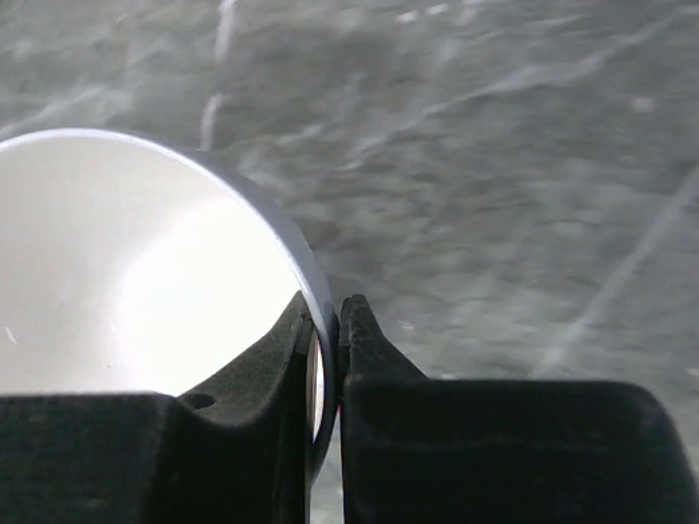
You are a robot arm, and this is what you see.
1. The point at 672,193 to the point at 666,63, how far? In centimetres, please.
around 4.8 cm
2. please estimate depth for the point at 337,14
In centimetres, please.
around 19.6 cm
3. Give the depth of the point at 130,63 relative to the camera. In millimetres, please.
around 206 mm
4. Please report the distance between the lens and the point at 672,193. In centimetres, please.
around 19.6 cm
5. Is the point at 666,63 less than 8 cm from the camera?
nope
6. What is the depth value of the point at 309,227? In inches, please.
around 8.3 in
